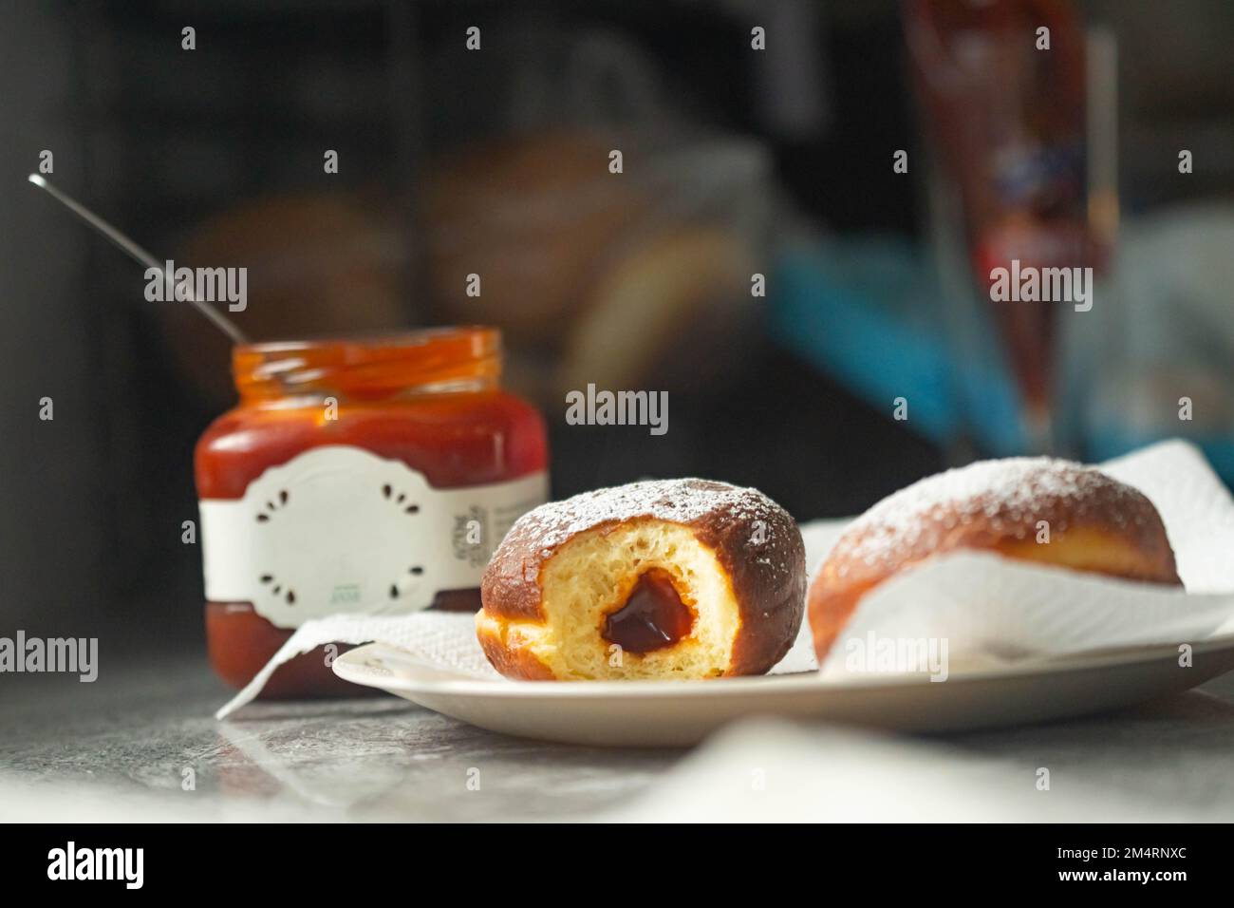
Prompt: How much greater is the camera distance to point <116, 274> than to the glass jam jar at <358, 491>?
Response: approx. 208 millimeters

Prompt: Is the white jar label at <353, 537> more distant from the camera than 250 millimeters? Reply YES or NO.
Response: YES

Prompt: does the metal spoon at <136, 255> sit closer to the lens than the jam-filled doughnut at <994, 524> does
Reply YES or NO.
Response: NO

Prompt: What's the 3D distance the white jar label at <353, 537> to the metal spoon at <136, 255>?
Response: approx. 100 millimeters

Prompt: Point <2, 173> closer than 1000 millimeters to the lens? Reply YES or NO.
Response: YES

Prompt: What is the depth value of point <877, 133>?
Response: approx. 829 millimeters

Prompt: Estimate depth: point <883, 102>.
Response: approx. 829 millimeters

